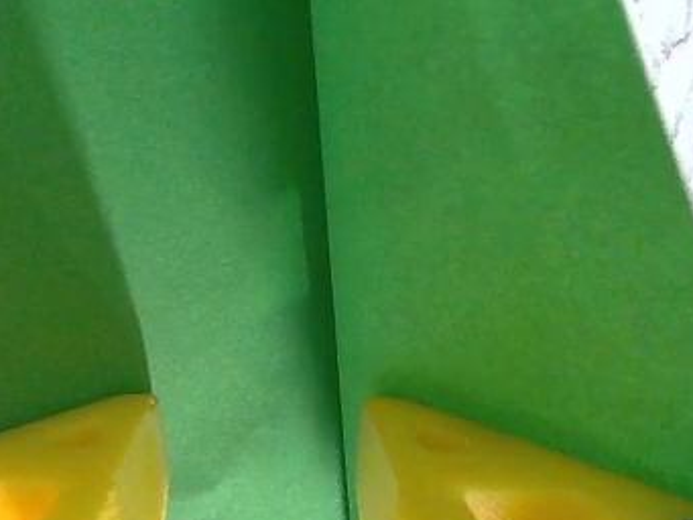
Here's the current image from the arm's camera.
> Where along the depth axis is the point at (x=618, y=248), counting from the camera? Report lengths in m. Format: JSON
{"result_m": 0.071}
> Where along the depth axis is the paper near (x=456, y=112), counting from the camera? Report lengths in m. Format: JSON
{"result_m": 0.074}
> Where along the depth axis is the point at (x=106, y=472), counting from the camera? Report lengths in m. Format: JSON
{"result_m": 0.070}
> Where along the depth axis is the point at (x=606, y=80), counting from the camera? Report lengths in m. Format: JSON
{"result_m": 0.067}
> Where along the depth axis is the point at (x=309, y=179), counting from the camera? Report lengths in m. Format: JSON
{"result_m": 0.093}
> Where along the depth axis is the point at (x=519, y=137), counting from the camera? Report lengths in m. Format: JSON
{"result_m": 0.071}
